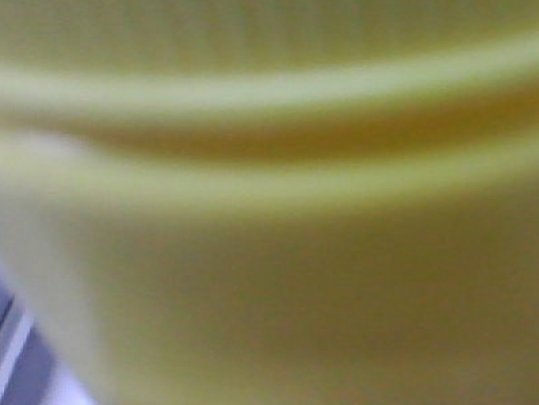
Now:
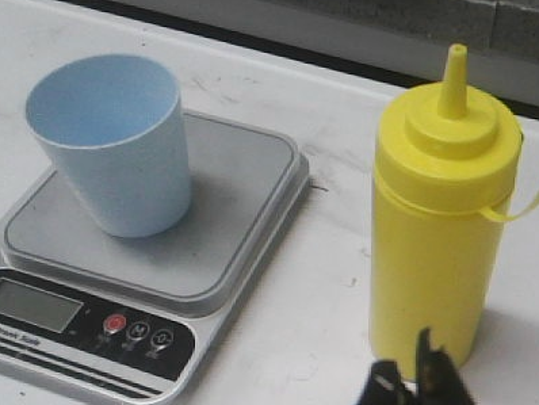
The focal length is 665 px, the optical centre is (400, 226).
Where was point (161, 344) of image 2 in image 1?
out of view
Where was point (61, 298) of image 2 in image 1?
out of view
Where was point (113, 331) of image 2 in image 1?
out of view
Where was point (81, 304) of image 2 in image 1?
out of view
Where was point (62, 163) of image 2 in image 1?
out of view
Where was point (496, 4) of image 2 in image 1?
out of view
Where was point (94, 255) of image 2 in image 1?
out of view
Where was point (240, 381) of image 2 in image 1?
out of view
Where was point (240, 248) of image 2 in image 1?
out of view
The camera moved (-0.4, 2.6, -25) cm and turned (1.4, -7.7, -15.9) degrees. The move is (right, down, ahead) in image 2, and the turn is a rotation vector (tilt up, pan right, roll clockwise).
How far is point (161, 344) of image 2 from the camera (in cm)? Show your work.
In image 1: out of view, so can't triangulate
Depth by eye ~ 35.9 cm
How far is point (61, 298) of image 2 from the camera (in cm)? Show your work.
In image 1: out of view, so can't triangulate
Depth by eye ~ 37.3 cm
